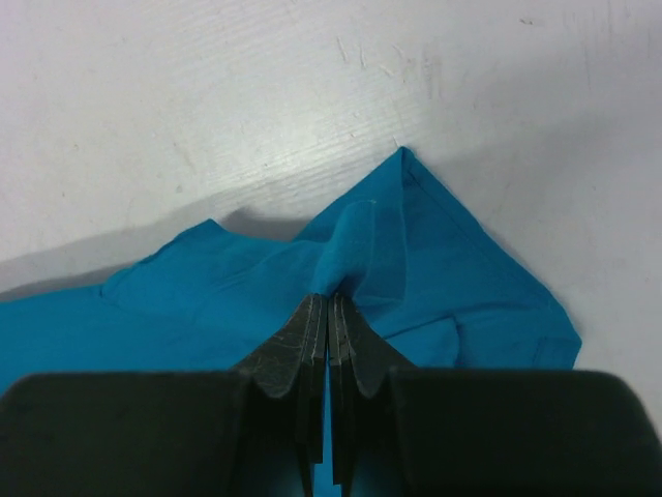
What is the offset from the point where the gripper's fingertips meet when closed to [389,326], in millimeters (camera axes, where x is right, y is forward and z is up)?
(41, 105, -31)

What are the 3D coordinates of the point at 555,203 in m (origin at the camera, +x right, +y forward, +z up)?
(0.130, 0.231, 0.025)

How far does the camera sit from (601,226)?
0.23 metres

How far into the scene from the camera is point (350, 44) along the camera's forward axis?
232mm

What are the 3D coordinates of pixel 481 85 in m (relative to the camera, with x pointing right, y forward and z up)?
(0.084, 0.223, 0.089)

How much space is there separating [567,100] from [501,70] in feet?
0.13

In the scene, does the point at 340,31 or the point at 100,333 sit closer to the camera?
the point at 340,31

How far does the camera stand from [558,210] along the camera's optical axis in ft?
0.76

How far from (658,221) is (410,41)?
169 millimetres

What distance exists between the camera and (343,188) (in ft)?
0.84

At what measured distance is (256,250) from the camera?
258 millimetres

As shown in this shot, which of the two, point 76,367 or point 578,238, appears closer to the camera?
point 578,238

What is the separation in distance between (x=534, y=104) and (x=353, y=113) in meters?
0.10

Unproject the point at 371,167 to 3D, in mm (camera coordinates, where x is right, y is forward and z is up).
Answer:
(26, 248, 49)

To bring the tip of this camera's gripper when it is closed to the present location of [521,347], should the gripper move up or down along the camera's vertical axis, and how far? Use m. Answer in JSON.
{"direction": "down", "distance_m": 0.044}

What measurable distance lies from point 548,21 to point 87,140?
0.30m

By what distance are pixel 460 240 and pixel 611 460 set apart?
22.5 centimetres

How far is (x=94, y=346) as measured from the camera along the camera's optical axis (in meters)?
0.31

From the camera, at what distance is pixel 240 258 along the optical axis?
0.857 ft

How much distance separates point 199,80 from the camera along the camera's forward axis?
25.7 cm

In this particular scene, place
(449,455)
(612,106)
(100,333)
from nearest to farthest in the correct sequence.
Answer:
(449,455)
(612,106)
(100,333)

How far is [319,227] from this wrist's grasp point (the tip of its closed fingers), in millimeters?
111

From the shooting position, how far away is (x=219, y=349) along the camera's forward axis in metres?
0.29

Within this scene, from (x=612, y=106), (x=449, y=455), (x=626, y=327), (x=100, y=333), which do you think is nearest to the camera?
(x=449, y=455)

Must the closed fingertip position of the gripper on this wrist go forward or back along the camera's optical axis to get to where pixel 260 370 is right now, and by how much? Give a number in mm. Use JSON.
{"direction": "back", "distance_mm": 72}

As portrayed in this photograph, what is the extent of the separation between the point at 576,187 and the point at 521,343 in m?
0.10

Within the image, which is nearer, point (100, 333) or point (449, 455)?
point (449, 455)
